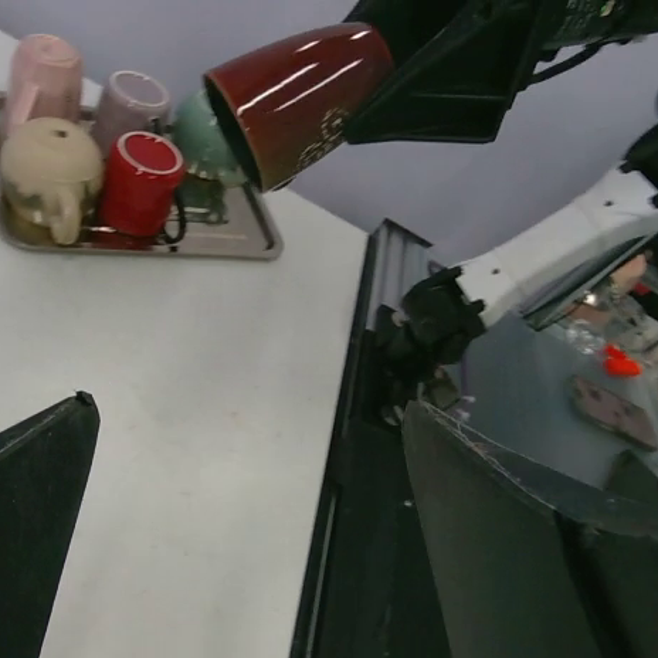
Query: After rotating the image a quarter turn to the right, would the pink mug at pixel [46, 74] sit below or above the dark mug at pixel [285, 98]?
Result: Above
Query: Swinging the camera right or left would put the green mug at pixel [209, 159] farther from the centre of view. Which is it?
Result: Right
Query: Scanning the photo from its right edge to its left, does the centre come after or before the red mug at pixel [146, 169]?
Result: Before
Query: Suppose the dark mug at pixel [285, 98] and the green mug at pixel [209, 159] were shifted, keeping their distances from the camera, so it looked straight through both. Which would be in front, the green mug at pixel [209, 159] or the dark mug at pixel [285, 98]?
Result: The dark mug
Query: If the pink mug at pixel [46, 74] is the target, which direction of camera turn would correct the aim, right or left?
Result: Left
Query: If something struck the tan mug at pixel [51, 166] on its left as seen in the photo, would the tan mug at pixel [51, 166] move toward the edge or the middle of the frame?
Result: The middle
